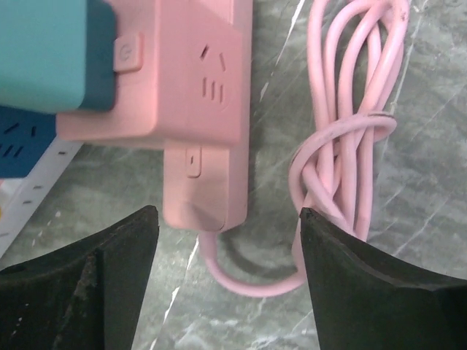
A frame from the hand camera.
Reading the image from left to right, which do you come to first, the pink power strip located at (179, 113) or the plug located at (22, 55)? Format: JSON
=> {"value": "the plug"}
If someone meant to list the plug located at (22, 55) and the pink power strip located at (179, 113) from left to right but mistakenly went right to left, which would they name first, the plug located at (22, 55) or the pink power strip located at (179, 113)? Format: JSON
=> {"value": "the pink power strip"}
